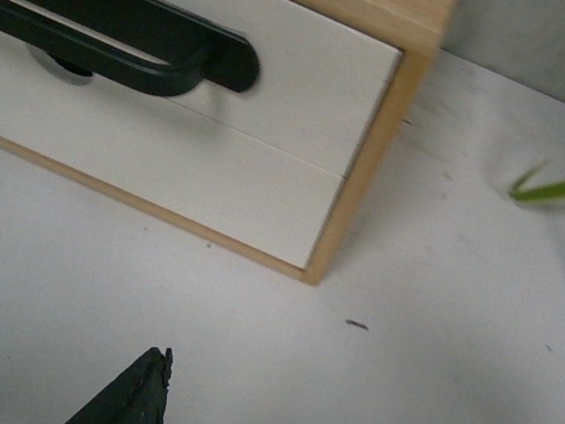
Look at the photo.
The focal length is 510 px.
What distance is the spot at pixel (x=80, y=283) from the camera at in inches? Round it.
Estimated at 13 inches.
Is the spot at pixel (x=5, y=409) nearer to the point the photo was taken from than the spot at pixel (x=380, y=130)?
No
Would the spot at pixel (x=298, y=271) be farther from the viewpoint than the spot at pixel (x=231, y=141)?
Yes
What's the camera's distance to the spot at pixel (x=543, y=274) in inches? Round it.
Maybe 16 inches.
